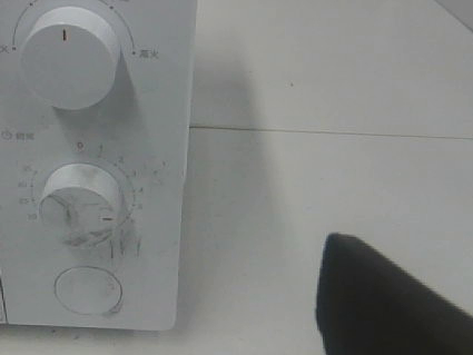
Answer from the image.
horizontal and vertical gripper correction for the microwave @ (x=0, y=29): left 6.1cm, up 3.0cm
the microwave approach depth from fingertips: 12.1cm
